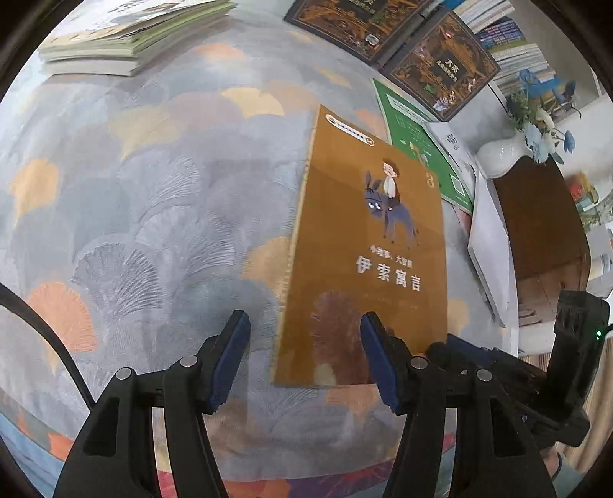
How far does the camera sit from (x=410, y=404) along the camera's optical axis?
0.197 feet

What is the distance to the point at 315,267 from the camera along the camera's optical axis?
144mm

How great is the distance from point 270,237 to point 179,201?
5.8 cm

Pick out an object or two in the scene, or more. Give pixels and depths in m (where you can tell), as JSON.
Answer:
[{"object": "brown donkey book", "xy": [368, 249], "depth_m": 0.166}, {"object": "vase", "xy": [498, 157]}]

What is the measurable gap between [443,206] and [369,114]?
0.466 feet

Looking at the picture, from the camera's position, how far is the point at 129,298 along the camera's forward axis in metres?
0.092

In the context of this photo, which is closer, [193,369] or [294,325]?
[193,369]

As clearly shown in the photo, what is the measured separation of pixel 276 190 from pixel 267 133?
0.172 ft

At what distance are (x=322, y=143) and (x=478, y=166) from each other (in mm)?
526

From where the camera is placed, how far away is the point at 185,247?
0.113 m

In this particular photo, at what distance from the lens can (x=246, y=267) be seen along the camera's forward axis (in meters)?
0.125

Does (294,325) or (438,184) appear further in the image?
(438,184)

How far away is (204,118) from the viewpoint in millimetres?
137

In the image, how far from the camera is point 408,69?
32.1 cm

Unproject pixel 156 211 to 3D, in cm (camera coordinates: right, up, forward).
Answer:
(-8.1, 2.4, 10.9)

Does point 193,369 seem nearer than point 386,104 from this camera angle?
Yes

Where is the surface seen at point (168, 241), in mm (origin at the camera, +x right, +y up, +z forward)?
(-71, 8, 109)

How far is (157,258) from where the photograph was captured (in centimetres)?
10.4
